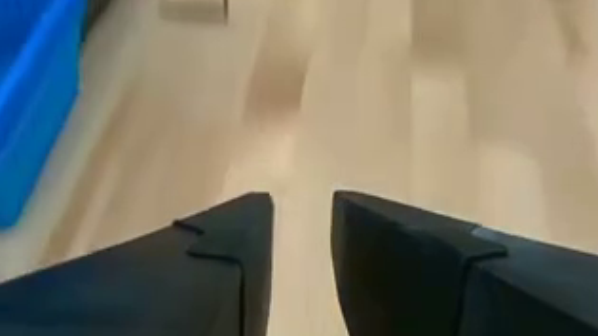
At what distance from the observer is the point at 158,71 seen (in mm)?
559

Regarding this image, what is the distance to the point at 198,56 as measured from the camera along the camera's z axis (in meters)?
0.577

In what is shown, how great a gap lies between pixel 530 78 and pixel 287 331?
0.343m

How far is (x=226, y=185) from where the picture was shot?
1.554ft

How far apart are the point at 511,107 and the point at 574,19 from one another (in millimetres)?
167

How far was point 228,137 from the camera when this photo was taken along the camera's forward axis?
0.508 metres

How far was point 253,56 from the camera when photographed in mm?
581

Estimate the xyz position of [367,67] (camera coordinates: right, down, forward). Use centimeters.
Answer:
(6.3, -9.5, 58.0)

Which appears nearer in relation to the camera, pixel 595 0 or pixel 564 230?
pixel 564 230

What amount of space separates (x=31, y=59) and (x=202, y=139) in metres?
0.267

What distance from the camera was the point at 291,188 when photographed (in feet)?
1.563

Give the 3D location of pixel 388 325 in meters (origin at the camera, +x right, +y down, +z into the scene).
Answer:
(0.011, 0.020, 0.083)

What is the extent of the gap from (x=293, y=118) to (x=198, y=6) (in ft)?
0.631

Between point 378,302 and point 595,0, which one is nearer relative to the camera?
point 378,302

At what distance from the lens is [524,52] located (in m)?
0.608

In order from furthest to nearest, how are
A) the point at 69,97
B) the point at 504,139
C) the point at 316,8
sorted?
the point at 316,8 → the point at 504,139 → the point at 69,97

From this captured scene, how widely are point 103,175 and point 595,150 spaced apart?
0.399m

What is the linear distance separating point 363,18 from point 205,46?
16.7 centimetres

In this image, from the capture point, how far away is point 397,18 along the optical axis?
0.634 metres

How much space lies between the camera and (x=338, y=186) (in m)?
0.480

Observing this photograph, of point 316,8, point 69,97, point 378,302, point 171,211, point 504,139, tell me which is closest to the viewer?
point 378,302

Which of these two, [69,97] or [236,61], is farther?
[236,61]

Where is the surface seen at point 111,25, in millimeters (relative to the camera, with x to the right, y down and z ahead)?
(-113, -85, 354)
